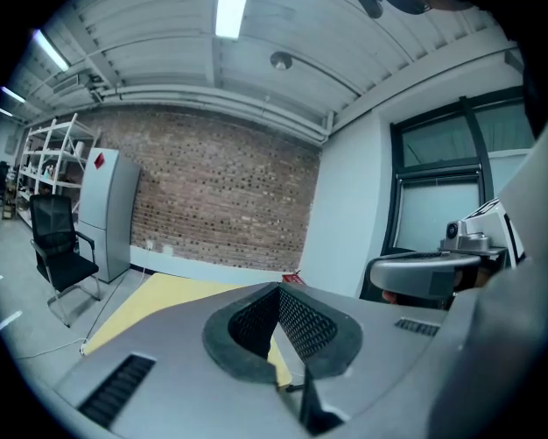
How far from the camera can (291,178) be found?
1936 millimetres

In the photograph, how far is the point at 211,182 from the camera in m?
1.62

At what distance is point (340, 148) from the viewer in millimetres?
1593

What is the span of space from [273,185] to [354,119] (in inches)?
58.37

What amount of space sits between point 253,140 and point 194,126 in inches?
34.23

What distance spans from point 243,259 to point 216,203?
87.1 cm

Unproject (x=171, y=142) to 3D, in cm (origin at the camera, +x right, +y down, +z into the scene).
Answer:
(-141.3, -104.8, 139.1)

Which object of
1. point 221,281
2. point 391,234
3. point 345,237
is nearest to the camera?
point 391,234

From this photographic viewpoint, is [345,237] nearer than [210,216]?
Yes

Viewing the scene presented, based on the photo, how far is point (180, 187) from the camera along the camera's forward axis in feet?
4.95

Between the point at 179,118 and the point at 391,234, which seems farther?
the point at 179,118

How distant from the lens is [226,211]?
5.631 feet

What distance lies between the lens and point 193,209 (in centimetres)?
158.7

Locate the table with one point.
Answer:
(161,299)

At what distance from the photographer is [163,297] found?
17.05 inches

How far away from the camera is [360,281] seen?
3.379ft

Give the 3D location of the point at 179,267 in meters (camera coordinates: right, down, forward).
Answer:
(-1.322, 0.680, 1.583)

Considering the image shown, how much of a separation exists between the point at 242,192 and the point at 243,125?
0.99 meters
